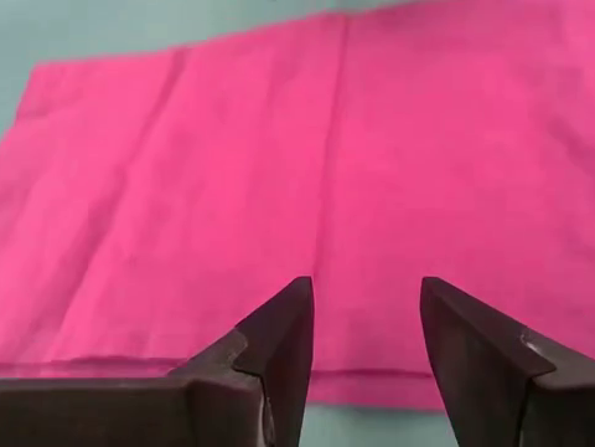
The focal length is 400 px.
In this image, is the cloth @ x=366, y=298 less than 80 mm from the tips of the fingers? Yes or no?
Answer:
yes
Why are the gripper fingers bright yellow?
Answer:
The gripper fingers aren't yellow; they are dark, close to black.
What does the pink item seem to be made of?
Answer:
It seems to be made of fabric.
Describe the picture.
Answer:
A bright pink cloth with visible creases lies spread out on a pale grey-green surface, with two dark gripper fingers in the foreground.
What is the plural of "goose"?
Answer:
The plural of "goose" is "geese".
